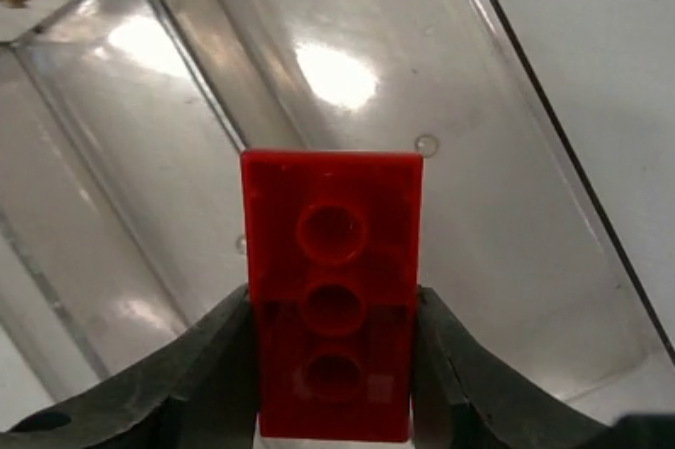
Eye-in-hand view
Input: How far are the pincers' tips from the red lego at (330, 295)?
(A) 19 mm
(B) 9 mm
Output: (A)
